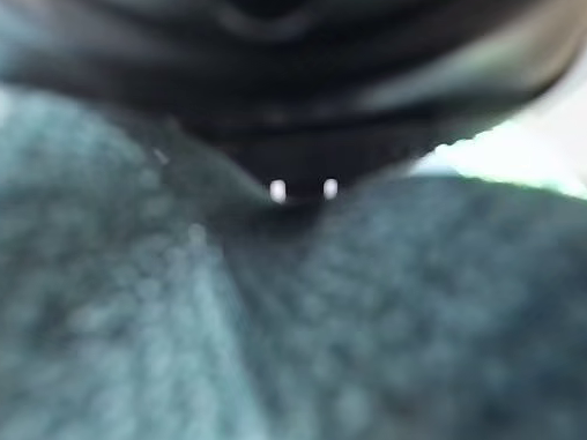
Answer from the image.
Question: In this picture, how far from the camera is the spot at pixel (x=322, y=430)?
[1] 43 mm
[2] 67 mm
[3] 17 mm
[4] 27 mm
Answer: [4] 27 mm

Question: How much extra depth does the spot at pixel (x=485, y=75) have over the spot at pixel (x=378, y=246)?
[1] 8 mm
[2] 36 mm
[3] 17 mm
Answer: [2] 36 mm

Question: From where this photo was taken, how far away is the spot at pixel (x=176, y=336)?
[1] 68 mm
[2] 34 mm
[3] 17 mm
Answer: [2] 34 mm

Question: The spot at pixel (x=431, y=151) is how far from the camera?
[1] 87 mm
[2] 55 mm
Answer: [1] 87 mm

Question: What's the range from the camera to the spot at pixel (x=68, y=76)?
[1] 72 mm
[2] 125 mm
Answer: [1] 72 mm

